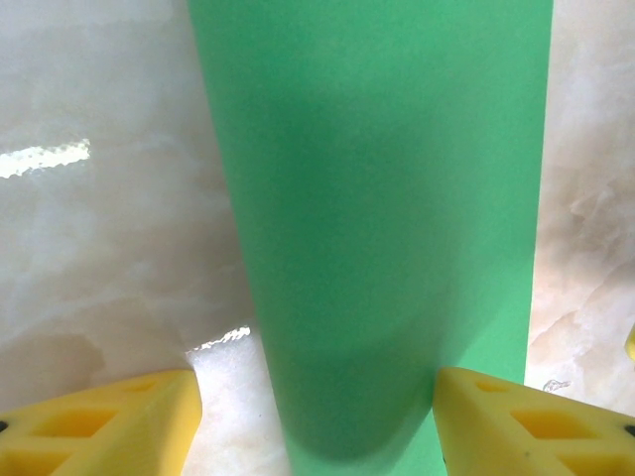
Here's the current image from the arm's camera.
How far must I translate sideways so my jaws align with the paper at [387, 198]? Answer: right by 1.6cm
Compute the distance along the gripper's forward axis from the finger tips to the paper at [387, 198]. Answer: 1.2cm
